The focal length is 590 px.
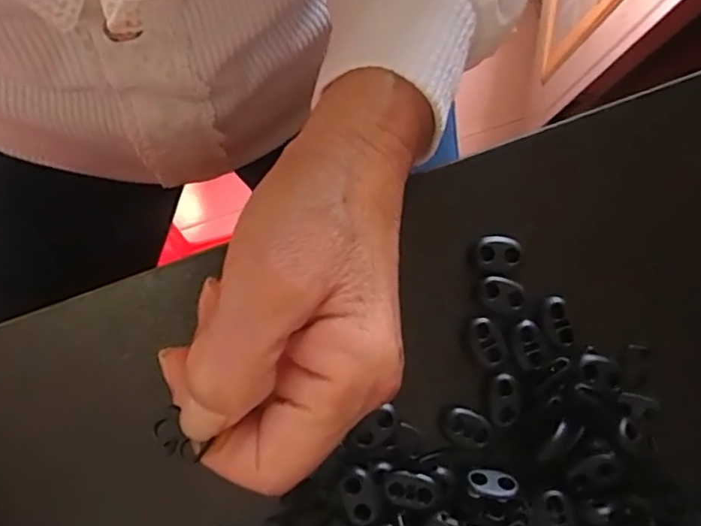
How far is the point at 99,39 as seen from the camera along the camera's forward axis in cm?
28.4

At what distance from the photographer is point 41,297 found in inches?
17.83

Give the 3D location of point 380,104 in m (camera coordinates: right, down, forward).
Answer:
(0.010, -0.052, 0.192)

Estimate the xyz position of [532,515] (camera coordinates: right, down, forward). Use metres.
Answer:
(0.068, 0.094, 0.220)

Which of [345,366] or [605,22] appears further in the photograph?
[605,22]

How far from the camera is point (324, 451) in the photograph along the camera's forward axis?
168 millimetres

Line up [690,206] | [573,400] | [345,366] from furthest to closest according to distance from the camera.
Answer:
[690,206]
[573,400]
[345,366]

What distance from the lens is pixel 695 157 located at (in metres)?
0.46

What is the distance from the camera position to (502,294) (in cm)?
23.5

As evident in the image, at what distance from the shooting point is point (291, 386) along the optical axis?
16.7cm

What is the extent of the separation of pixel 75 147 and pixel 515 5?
26.2 centimetres

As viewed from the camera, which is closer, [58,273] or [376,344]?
[376,344]

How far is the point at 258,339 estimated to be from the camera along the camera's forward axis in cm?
15.5

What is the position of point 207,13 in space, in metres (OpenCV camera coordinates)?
(-0.069, -0.120, 0.286)

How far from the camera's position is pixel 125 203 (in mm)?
490

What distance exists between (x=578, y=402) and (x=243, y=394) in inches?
5.38

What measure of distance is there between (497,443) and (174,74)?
225 millimetres

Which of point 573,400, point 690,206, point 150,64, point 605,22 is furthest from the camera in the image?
point 605,22

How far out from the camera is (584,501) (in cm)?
21.7

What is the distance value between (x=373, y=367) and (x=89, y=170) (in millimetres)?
302

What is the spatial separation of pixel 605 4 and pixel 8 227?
66.4cm

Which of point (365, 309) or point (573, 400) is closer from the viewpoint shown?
point (365, 309)

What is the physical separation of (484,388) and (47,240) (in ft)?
1.20
